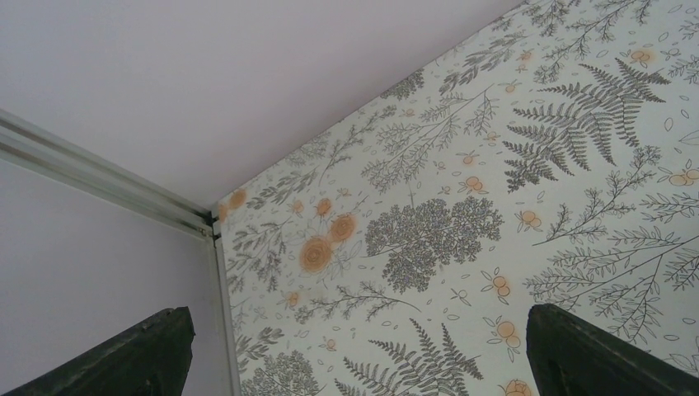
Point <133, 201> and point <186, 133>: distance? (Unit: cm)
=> I get 11.0cm.
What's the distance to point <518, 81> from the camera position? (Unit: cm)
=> 36.0cm, roughly.
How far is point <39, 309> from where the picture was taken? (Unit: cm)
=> Close to 29.3cm.
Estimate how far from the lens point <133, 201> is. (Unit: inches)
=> 17.0in from the camera.
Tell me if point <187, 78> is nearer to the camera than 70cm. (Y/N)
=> Y
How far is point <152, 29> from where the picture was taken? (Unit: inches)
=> It's roughly 12.4in from the lens.
